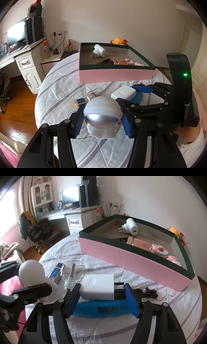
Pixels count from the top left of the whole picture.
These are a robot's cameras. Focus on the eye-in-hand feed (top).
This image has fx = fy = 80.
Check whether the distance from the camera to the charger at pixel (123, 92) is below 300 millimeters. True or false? True.
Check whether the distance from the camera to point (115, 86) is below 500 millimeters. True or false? True.
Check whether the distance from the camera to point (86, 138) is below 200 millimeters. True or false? True.
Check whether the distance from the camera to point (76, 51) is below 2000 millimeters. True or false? True.
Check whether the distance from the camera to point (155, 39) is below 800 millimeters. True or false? False.
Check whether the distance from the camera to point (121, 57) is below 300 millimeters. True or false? False.
